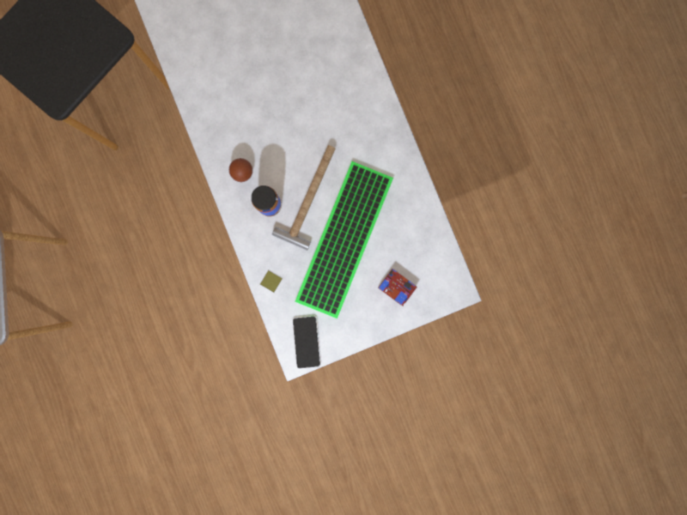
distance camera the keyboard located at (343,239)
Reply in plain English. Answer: Maybe 1.33 m.
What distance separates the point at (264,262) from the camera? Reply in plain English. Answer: I'd say 1.34 m.
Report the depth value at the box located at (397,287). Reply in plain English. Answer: Estimated at 1.32 m.
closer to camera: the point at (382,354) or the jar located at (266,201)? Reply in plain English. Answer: the jar located at (266,201)
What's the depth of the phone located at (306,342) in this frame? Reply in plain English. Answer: Somewhere near 1.33 m.
